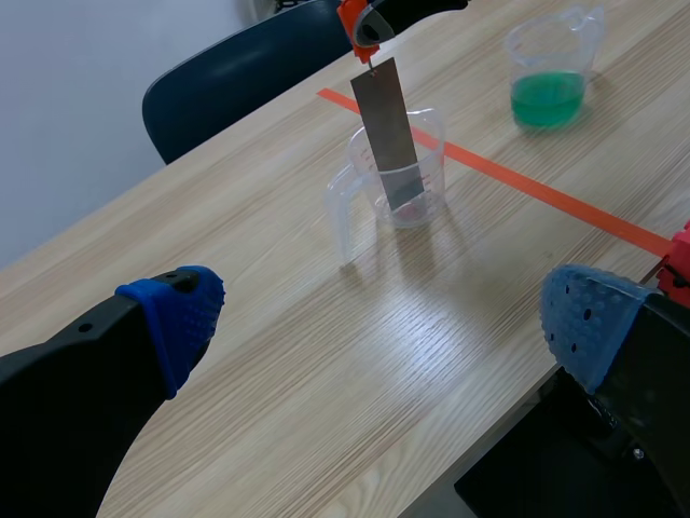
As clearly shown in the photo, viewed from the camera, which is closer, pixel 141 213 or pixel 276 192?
pixel 276 192

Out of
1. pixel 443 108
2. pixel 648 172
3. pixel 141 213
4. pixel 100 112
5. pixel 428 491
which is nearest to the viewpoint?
pixel 428 491

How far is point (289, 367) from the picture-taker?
36.7 cm

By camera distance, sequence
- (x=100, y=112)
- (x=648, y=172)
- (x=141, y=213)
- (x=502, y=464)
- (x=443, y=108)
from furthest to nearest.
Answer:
(x=100, y=112), (x=141, y=213), (x=443, y=108), (x=648, y=172), (x=502, y=464)

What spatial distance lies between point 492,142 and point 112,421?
485mm

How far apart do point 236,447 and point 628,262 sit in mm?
349

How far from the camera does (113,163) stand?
96.9cm

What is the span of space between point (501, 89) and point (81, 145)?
840 mm

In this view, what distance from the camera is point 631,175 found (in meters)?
0.398

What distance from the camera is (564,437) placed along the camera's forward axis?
0.333 metres

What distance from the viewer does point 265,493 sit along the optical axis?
0.305 m

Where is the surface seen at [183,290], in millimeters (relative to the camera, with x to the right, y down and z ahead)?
(-39, 5, 100)

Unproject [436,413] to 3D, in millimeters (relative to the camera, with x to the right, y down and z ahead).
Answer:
(64, 107, 309)

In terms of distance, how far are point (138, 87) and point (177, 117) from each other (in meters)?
0.546

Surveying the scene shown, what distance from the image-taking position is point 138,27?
1.179m

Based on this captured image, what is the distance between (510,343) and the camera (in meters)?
0.327

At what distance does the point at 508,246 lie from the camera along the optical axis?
385 millimetres

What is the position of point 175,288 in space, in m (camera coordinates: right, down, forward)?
(-0.040, 0.005, 0.096)

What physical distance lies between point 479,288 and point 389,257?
0.304 ft

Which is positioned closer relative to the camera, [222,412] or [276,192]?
[222,412]

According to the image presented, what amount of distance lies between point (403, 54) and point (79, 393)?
0.720m

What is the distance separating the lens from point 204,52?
28.60 inches

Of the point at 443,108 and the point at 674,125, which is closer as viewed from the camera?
the point at 674,125
